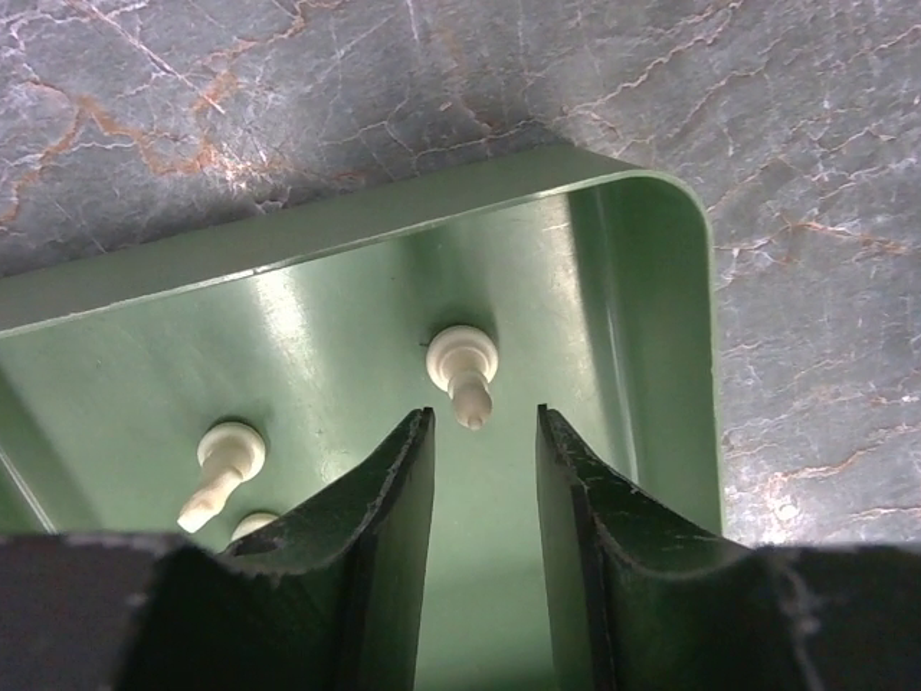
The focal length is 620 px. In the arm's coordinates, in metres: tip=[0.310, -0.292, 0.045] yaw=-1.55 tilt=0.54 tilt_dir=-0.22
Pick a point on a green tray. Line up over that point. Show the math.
Green tray: pixel (61, 373)
Spot straight below the gripper: (478, 402)
Error right in the picture ≈ -0.109 m
Error up in the picture ≈ 0.006 m
Picture right, in the arm's axes = (cos(yaw), sin(yaw)) = (cos(-1.55), sin(-1.55)) = (0.021, -1.000)
Picture up, in the arm's axes = (-sin(yaw), cos(yaw)) = (1.000, 0.021)
Move = error right · picture right + error up · picture up = -0.109 · (0.021, -1.000) + 0.006 · (1.000, 0.021) = (0.004, 0.109) m
Target = tip + move = (0.310, -0.292) + (0.004, 0.109) = (0.314, -0.183) m
Length of the move = √(0.004² + 0.109²) = 0.109 m
Lined up before the move (within 0.02 m)? 0.109 ≥ 0.02, so no
